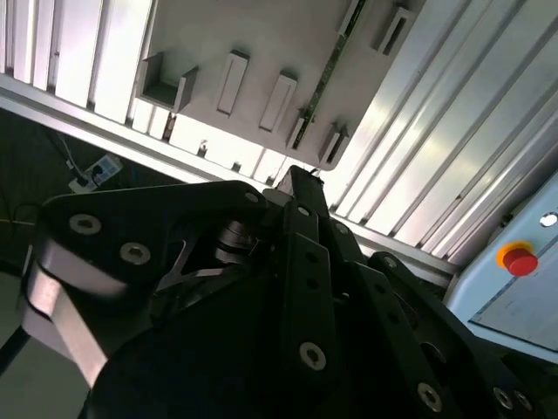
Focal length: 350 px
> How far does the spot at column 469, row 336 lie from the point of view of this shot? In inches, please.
Roughly 3.8 in from the viewpoint.
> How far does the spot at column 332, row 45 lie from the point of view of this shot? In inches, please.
Roughly 11.8 in from the viewpoint.
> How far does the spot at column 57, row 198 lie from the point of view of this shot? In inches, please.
Roughly 2.9 in from the viewpoint.
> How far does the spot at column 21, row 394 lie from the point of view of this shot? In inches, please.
Roughly 45.9 in from the viewpoint.
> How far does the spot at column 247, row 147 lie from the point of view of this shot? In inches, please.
Roughly 14.3 in from the viewpoint.
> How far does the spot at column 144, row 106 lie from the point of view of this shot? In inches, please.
Roughly 13.6 in from the viewpoint.
